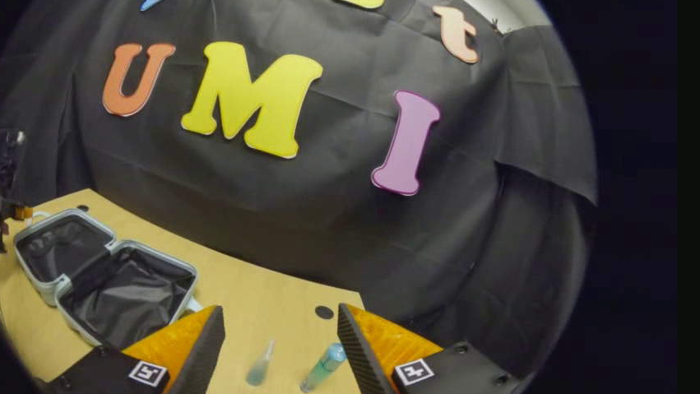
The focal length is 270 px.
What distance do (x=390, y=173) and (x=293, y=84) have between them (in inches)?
15.85

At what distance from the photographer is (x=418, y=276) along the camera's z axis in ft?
2.927

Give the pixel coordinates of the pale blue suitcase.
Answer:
[105, 279]

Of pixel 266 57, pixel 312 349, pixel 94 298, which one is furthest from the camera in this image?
pixel 266 57

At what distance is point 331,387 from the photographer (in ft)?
1.390

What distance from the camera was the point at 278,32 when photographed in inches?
26.74

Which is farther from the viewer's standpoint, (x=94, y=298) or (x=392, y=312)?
(x=392, y=312)

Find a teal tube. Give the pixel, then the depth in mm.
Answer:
(323, 368), 345 mm

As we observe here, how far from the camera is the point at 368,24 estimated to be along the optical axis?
705 millimetres

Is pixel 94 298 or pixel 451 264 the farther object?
pixel 451 264

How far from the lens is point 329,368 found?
341mm

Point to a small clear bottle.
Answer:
[259,364]

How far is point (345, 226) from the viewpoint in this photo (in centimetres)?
81.6

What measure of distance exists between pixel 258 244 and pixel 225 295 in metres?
0.236

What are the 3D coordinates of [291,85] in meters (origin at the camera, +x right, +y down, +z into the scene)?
(-0.149, -0.372, 0.718)

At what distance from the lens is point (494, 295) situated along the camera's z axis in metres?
0.813

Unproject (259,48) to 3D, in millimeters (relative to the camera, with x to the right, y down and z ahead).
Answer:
(-238, -528, 686)

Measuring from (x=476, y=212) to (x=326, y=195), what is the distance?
52.1cm

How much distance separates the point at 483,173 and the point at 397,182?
1.068 feet

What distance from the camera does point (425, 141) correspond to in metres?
0.790
